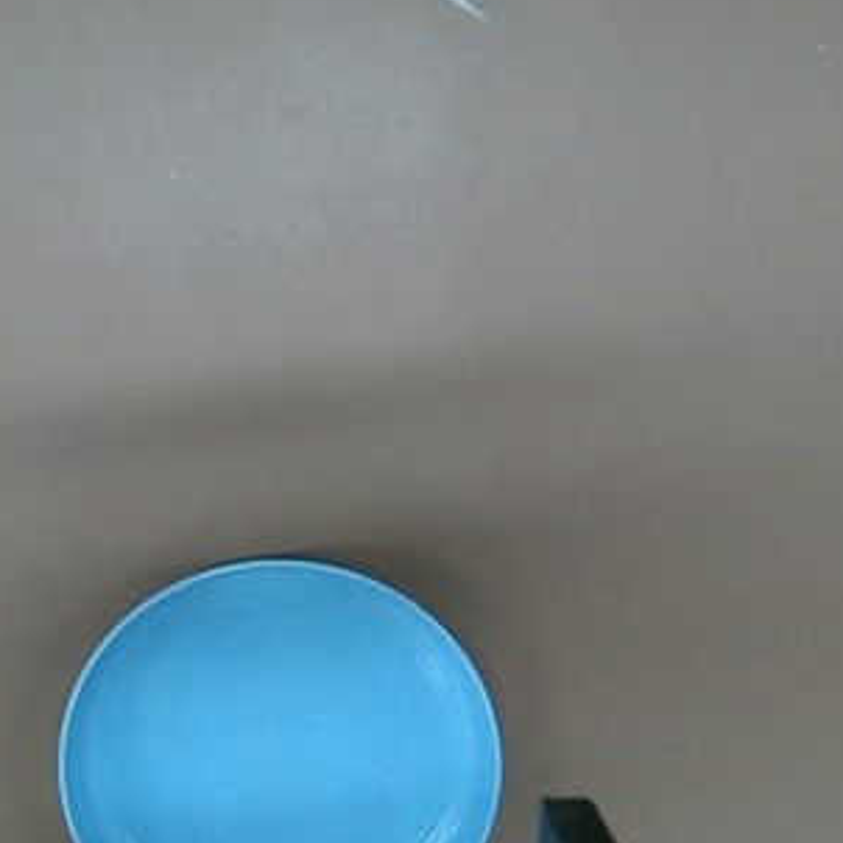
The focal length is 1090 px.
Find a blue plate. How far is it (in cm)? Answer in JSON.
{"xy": [277, 749], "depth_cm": 50.6}
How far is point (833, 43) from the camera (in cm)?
46.3
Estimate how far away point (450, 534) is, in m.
0.50
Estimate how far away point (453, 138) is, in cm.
47.0
